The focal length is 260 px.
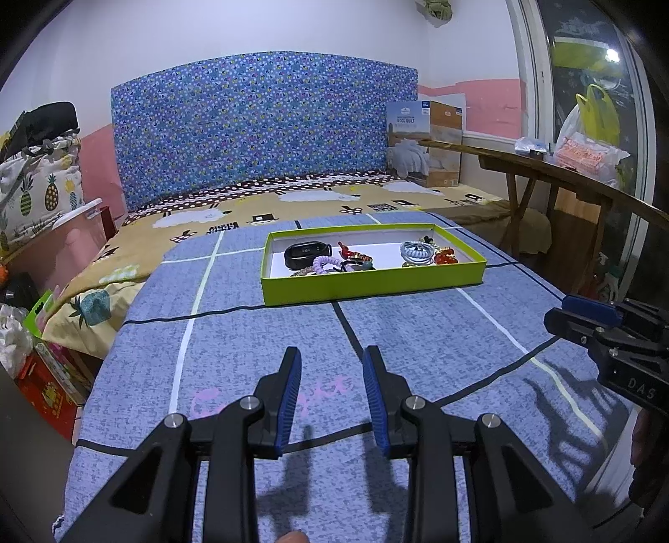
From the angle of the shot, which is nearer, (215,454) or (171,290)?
(215,454)

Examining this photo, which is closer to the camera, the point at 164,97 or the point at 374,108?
the point at 164,97

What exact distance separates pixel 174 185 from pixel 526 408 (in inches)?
64.12

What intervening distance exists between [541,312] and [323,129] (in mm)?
1506

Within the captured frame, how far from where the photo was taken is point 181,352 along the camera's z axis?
0.677ft

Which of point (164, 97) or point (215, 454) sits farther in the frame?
point (164, 97)

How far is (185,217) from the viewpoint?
2.920 ft

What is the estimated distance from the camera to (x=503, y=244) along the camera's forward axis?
0.811 meters

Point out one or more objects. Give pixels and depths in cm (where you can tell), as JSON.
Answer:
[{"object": "wooden bench", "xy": [565, 176]}, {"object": "blue headboard", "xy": [264, 125], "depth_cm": 121.9}, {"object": "purple coil bracelet", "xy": [325, 260]}, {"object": "shallow green box", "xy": [368, 284], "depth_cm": 27.6}, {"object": "cardboard quilt box", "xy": [412, 129], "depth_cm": 123.1}]

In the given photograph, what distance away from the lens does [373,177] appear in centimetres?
150.6

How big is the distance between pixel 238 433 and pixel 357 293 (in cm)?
22.8

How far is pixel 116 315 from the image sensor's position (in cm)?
46.1

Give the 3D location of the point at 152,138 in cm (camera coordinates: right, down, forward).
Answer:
(-99.6, -83.0, 99.9)

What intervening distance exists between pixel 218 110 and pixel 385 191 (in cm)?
102.8

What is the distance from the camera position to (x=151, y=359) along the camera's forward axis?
195 mm

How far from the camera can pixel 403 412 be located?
74 mm

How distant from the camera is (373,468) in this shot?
4.88 inches

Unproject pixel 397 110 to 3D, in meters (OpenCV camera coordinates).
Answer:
(0.410, -1.084, 1.272)
